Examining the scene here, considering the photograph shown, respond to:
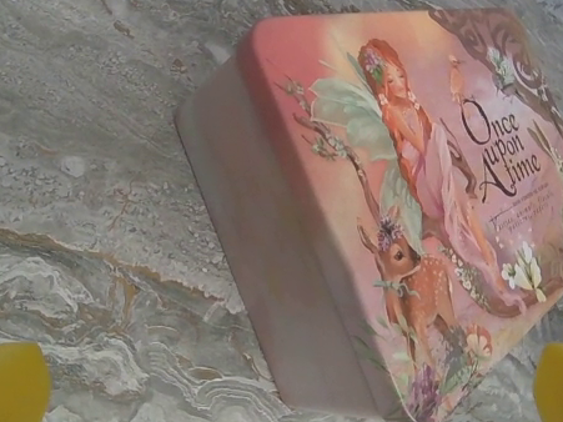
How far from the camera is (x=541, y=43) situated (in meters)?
0.56

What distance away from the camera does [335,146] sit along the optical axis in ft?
0.66

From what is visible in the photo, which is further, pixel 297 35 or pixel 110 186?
pixel 110 186

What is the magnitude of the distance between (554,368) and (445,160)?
6.60 inches

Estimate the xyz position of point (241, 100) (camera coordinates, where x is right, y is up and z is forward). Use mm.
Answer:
(-17, 47, 207)

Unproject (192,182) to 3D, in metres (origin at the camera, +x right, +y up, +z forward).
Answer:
(-0.046, 0.015, 0.258)

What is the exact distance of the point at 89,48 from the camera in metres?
0.24

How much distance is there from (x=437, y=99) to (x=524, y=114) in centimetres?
9.0

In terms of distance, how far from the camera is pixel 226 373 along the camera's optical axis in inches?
9.56

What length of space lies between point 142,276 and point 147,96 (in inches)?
3.68

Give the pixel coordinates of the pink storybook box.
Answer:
[415, 199]

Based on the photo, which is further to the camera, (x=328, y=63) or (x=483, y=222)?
(x=483, y=222)

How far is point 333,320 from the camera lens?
20.2cm

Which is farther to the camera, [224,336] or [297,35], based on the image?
[224,336]

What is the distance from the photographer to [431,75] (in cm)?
25.7

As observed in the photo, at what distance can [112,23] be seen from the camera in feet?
0.83

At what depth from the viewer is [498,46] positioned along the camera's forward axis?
12.22 inches

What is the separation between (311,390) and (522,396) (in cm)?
22.6
